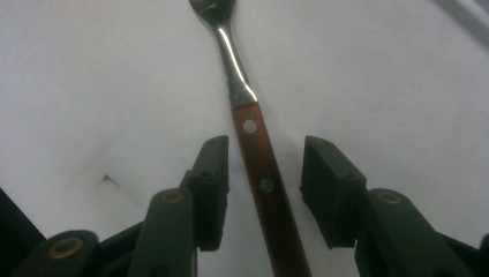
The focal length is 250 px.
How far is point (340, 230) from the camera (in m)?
0.072
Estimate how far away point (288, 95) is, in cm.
12.0
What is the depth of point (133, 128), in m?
0.125
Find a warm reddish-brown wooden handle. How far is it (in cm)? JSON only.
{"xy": [279, 227], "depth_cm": 9.5}
